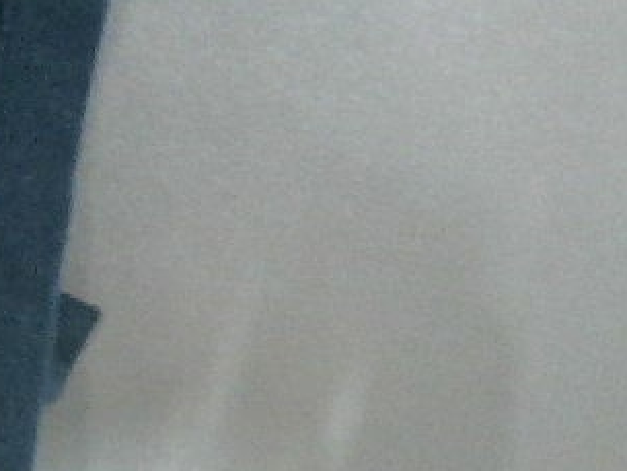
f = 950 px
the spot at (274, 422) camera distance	15.8 cm
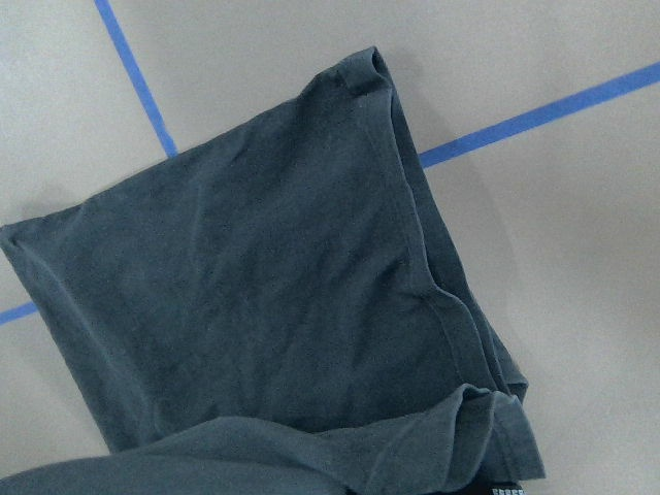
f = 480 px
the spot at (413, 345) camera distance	32.0 cm
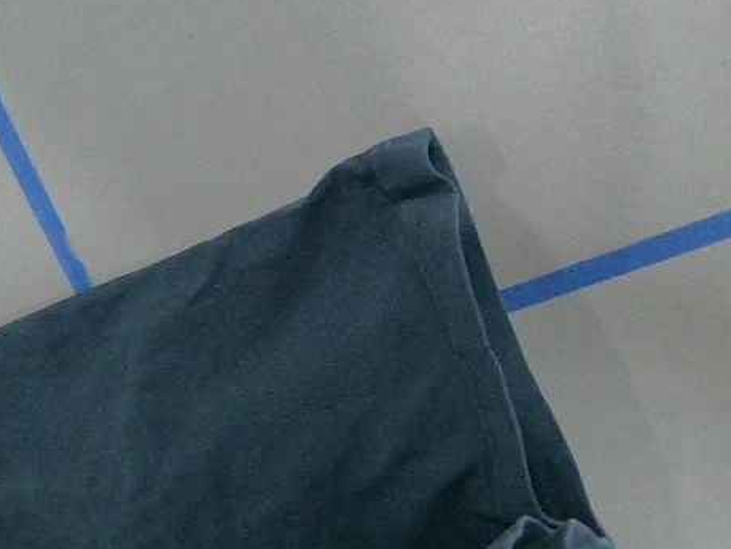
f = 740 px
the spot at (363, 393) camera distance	28.9 cm
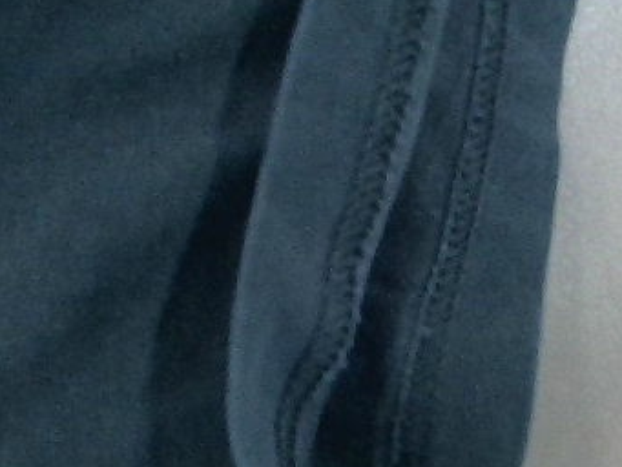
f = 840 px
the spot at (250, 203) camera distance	14.2 cm
